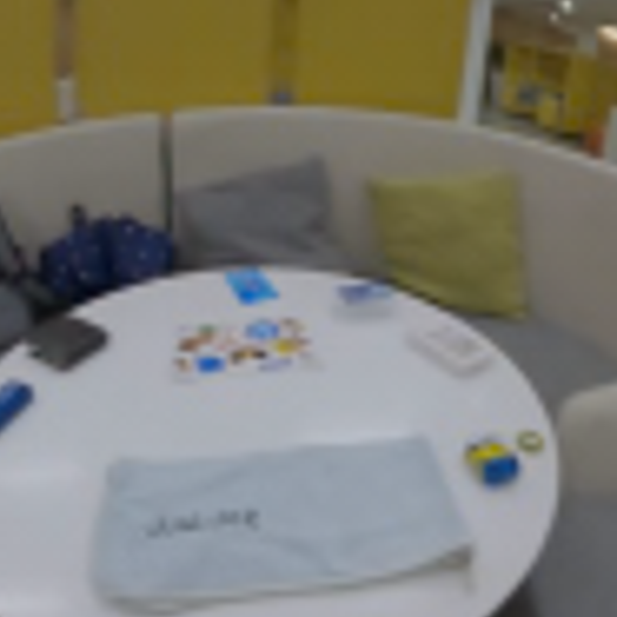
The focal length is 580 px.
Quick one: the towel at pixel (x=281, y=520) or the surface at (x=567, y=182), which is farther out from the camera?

Between the surface at (x=567, y=182) and the towel at pixel (x=281, y=520), the more distant from the lens is the surface at (x=567, y=182).

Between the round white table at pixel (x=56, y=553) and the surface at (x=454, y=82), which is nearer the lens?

Of the two, the surface at (x=454, y=82) and the round white table at pixel (x=56, y=553), the one nearest the camera is the round white table at pixel (x=56, y=553).

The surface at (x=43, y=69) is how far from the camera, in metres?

From the lens, the surface at (x=43, y=69) is about 1.489 metres away.

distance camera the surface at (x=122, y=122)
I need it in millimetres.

The distance between the lens and the surface at (x=122, y=122) is 1538 millimetres.

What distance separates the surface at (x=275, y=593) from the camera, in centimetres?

From the lens, the surface at (x=275, y=593) is about 48.5 centimetres away.

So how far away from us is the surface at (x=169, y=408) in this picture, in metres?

The surface at (x=169, y=408) has a depth from the camera of 0.730 metres.

